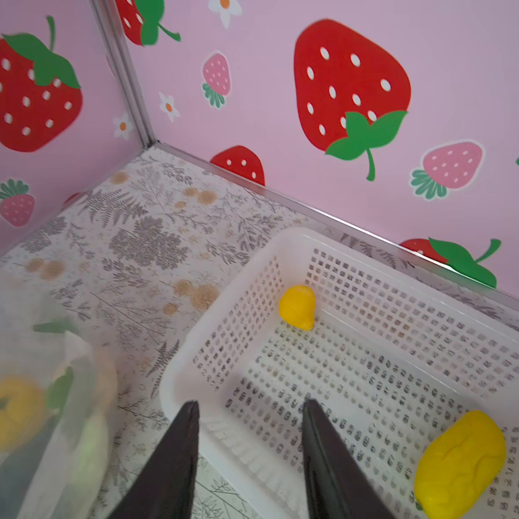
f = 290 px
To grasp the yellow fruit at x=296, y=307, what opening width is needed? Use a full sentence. The real width of the yellow fruit at x=296, y=307 is roughly 49 mm.
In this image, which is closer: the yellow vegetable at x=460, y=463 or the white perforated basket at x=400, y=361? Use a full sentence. Weighing the yellow vegetable at x=460, y=463 against the white perforated basket at x=400, y=361 for camera distance, the nearer is the yellow vegetable.
